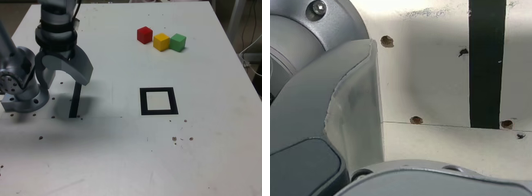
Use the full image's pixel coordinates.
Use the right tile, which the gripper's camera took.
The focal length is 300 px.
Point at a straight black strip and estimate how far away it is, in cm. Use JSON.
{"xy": [487, 9], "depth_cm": 17.0}
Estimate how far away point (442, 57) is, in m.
0.195
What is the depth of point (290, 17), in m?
0.183
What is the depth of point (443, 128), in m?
0.229
